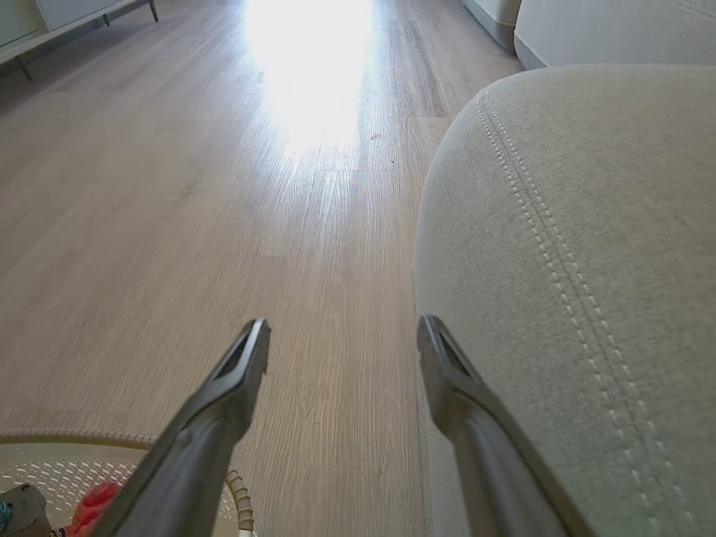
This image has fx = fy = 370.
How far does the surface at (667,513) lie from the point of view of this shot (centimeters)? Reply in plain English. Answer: The estimated depth of the surface at (667,513) from the camera is 10.2 cm.
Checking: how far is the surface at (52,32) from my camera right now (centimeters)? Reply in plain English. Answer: The distance between the lens and the surface at (52,32) is 123.4 cm.
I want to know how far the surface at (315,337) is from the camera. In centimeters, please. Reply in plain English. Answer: The surface at (315,337) is at a depth of 54.0 cm.
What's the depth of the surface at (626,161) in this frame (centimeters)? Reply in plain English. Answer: The camera depth at the surface at (626,161) is 19.6 cm.
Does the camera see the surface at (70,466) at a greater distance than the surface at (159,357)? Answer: No.
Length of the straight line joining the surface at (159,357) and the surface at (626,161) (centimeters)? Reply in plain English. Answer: Measured in 3D, the distance from the surface at (159,357) to the surface at (626,161) is 56.3 cm.
